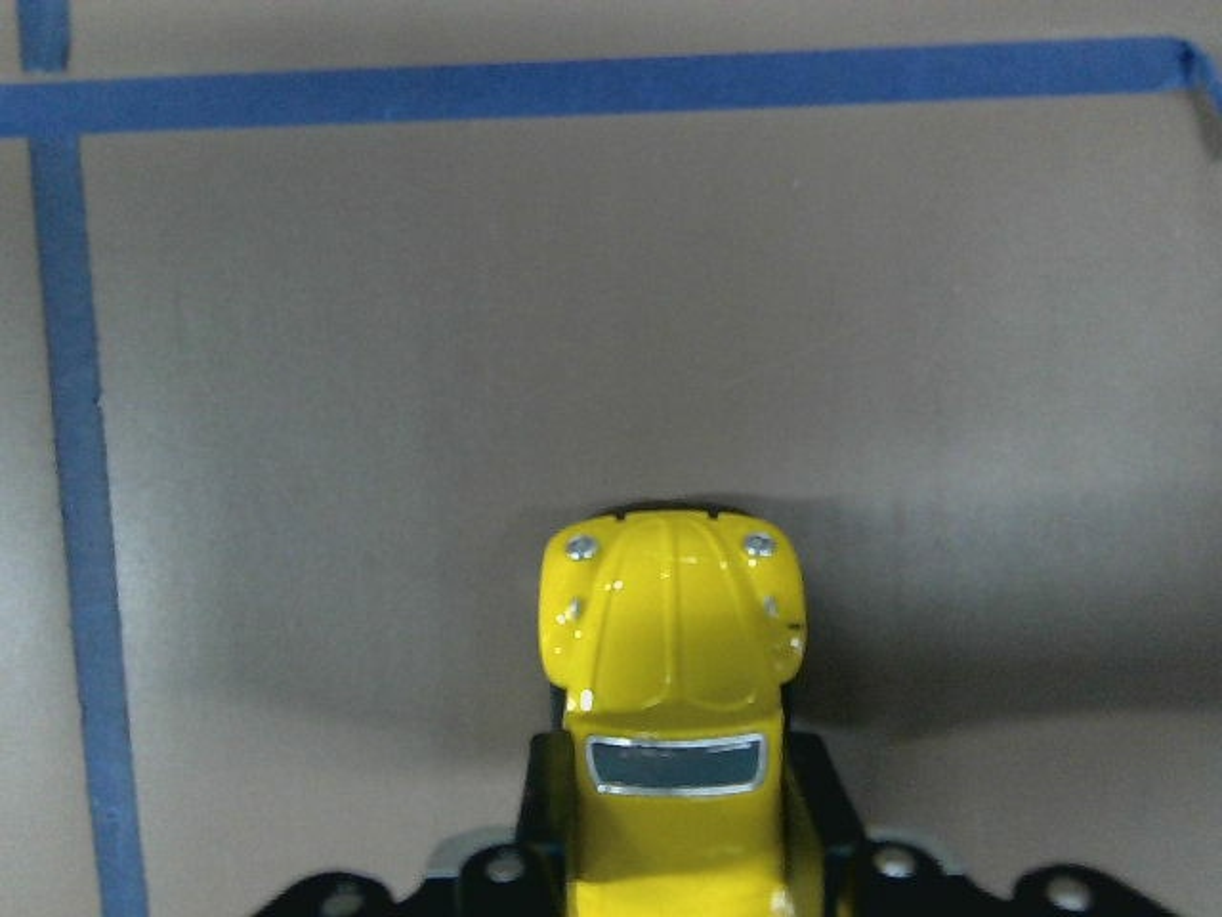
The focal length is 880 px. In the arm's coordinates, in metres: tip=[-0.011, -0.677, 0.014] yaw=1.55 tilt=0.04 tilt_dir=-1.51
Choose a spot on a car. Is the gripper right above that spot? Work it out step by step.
Car: pixel (673, 606)
Where the gripper would land: (684, 779)
Offset right in the image ≈ -0.002 m
Offset up in the image ≈ 0.034 m
Image right, in the arm's axes = (cos(yaw), sin(yaw)) = (cos(1.55), sin(1.55)) = (0.021, 1.000)
Image up, in the arm's axes = (-sin(yaw), cos(yaw)) = (-1.000, 0.021)
Move = offset right × image right + offset up × image up = -0.002 × (0.021, 1.000) + 0.034 × (-1.000, 0.021) = (-0.034, -0.001) m
New position = tip + move = (-0.011, -0.677) + (-0.034, -0.001) = (-0.045, -0.678) m
Distance to move = √((-0.034)² + (-0.001)²) = 0.034 m
Lined up (within 0.02 m)? 0.034 ≥ 0.02, so no
